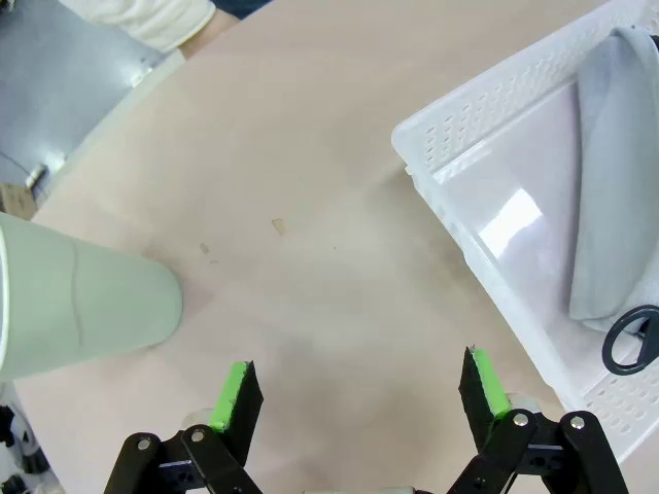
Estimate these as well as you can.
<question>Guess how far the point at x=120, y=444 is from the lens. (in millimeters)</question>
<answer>265 millimeters</answer>
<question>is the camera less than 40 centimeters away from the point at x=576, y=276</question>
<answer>yep</answer>
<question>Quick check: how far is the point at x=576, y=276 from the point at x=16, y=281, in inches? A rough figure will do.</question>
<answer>12 inches</answer>
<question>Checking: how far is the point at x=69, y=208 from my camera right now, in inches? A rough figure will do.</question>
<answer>12 inches</answer>
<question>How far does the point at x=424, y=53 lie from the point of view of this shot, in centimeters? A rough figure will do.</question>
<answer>26 centimeters</answer>
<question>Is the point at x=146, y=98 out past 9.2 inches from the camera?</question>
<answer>yep</answer>
